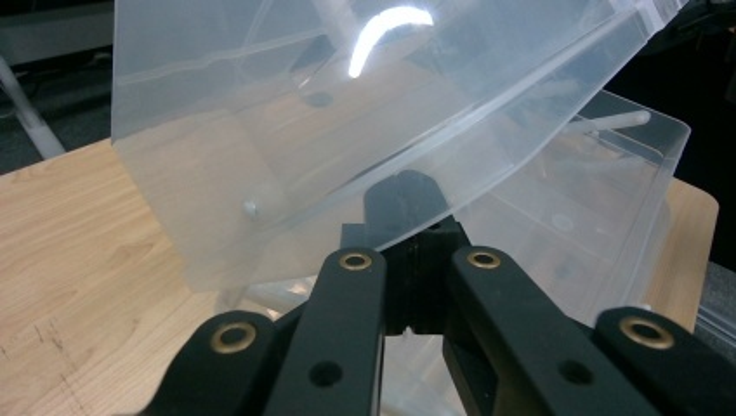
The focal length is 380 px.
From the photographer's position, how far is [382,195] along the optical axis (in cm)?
9.0

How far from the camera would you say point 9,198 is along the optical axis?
1.187 feet

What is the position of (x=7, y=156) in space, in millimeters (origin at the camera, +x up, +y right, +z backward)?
(179, -1248, -1297)

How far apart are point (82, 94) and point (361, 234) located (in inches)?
79.51

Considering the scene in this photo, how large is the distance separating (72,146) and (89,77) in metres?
0.54

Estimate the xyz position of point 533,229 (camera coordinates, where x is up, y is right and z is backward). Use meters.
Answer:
(-0.023, 0.178, -0.404)

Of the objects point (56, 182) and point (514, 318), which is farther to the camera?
point (56, 182)

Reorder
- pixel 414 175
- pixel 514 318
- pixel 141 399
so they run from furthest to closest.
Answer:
pixel 141 399, pixel 414 175, pixel 514 318

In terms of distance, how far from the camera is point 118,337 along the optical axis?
28.2cm

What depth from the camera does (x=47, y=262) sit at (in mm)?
319

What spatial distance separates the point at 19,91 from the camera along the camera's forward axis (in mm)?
1287

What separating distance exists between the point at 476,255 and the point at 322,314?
0.114ft

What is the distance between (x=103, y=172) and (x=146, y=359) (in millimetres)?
232

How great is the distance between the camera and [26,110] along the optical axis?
133.1 centimetres

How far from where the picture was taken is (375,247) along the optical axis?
3.43 inches

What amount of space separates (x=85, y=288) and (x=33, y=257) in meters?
0.06

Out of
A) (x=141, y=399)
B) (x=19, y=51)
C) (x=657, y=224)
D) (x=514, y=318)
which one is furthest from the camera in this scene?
(x=19, y=51)

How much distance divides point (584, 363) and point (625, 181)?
535 mm

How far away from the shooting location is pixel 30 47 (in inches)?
50.40

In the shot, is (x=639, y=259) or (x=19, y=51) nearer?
(x=639, y=259)

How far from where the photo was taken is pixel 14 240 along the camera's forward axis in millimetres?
330

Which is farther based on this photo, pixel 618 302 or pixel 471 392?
pixel 618 302

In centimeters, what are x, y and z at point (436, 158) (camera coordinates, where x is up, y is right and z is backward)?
(1.2, 1.7, -9.1)
